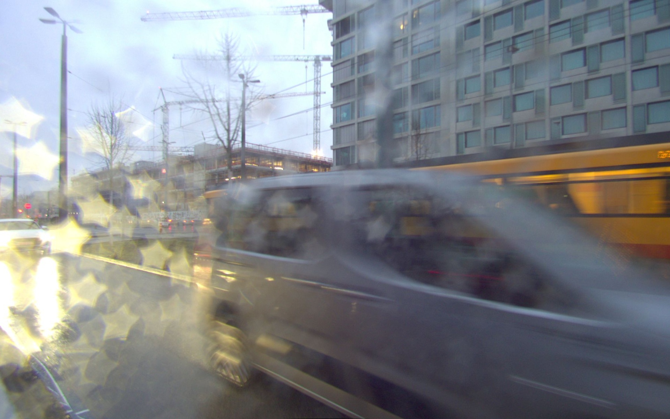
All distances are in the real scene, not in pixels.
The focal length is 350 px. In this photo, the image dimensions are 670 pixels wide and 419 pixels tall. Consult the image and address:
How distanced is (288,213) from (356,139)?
47534mm

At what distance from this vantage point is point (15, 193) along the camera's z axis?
40.8m

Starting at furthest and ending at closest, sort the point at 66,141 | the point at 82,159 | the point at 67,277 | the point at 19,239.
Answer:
1. the point at 66,141
2. the point at 82,159
3. the point at 19,239
4. the point at 67,277

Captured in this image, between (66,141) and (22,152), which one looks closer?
(66,141)

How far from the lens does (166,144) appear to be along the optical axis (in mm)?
51885

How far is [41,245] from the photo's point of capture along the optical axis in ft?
48.6

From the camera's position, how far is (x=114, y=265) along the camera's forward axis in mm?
10734

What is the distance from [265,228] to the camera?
8.91ft

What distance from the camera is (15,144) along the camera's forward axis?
134 ft

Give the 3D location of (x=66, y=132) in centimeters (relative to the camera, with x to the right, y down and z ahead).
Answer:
(-1502, -417, 1982)

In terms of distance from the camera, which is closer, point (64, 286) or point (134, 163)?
point (64, 286)

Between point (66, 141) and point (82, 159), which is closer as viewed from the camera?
point (82, 159)

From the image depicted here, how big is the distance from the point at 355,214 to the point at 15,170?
5376cm

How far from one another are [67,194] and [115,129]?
19.8 ft

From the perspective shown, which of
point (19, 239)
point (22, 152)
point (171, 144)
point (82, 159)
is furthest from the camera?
point (171, 144)

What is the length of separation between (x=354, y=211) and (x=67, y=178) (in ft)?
77.3

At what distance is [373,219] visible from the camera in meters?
1.93

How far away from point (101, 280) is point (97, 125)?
10.9m

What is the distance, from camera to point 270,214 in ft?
8.93

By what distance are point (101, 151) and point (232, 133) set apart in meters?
10.4

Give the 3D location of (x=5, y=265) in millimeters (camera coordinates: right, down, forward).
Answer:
(-13010, 2242, 13964)

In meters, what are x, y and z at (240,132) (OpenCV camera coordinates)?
(-2.46, -2.02, 9.60)

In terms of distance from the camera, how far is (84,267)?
10.3 meters
